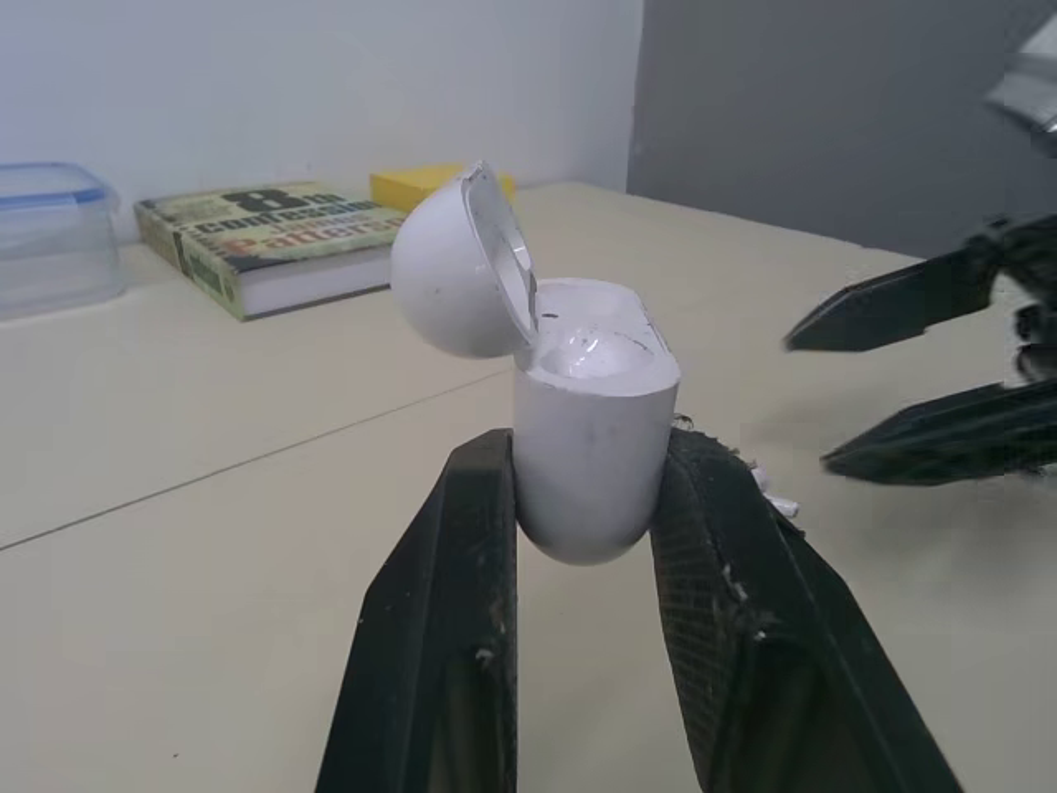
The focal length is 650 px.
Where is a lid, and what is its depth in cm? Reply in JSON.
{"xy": [464, 281], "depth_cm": 7.3}
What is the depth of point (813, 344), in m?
0.245
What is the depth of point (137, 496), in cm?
24.6
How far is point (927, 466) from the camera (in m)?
0.187
